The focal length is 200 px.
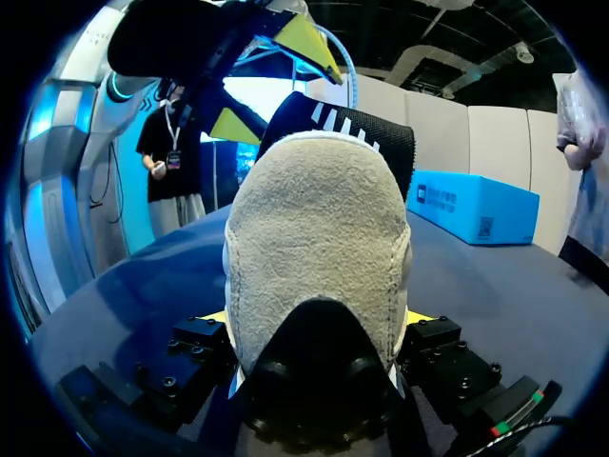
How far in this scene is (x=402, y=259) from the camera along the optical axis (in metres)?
0.070

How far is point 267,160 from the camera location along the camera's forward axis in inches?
2.80

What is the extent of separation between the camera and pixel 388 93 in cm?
155.0

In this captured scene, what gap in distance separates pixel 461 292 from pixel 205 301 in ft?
0.901

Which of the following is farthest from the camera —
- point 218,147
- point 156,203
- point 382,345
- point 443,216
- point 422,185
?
point 218,147

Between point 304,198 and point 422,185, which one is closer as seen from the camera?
point 304,198

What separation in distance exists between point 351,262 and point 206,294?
0.176 m

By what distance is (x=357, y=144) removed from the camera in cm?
7.3

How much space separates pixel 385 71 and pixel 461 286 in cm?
534.1

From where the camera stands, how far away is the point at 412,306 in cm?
16.9

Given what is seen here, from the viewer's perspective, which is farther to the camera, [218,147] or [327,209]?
[218,147]

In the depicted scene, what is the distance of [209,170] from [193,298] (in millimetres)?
1726

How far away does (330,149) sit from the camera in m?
0.069

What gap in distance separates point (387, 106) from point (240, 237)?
6.869ft

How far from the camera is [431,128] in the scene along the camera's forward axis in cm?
164.7

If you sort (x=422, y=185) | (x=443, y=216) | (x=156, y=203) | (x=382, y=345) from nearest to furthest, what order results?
(x=382, y=345)
(x=443, y=216)
(x=422, y=185)
(x=156, y=203)

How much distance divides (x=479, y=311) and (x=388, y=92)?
2.120m

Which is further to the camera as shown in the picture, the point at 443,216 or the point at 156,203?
the point at 156,203

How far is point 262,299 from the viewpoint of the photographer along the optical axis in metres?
0.065

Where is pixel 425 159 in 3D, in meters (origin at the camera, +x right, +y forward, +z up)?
(1.116, 1.755, 0.774)

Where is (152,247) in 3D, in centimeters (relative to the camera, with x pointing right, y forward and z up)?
(-30.7, 27.9, -2.4)

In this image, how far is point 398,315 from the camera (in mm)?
69

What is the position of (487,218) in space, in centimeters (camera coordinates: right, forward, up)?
(34.9, 30.1, 3.2)
